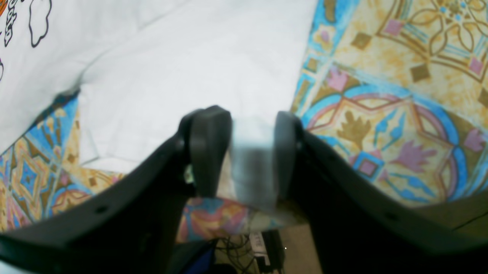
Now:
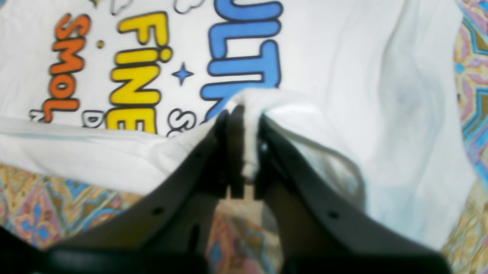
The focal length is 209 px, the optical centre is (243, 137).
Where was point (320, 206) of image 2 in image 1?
on the gripper
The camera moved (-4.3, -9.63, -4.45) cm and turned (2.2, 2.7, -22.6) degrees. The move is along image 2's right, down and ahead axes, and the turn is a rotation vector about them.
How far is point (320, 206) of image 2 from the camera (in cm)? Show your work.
In image 1: it moves with the camera, so can't triangulate
Depth by eye: about 6.0 cm
